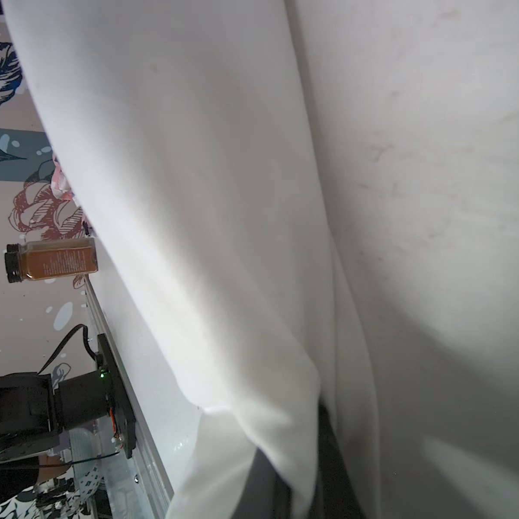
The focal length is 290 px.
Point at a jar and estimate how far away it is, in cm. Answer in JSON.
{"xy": [34, 260], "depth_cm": 43.1}
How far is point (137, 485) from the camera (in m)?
0.374
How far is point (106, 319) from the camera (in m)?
0.470
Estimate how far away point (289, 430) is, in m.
0.070
